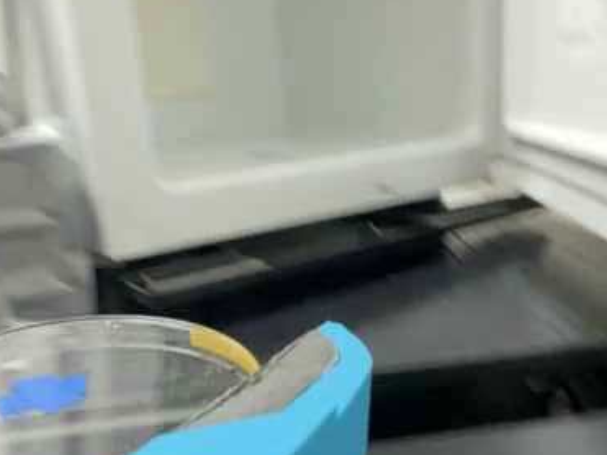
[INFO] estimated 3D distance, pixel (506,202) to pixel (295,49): 26.9 cm
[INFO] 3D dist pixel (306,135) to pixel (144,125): 32.2 cm
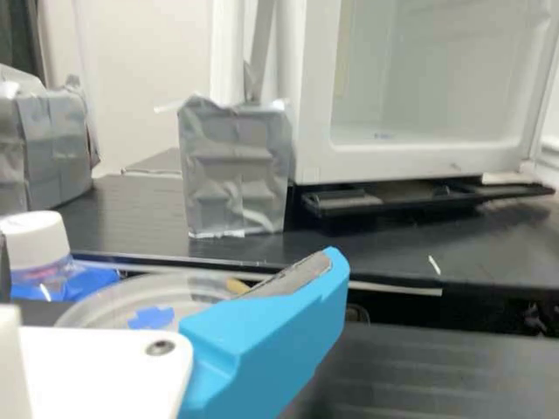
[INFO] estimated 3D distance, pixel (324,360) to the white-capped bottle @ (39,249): 18.7 cm
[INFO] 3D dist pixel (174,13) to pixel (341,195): 86.1 cm
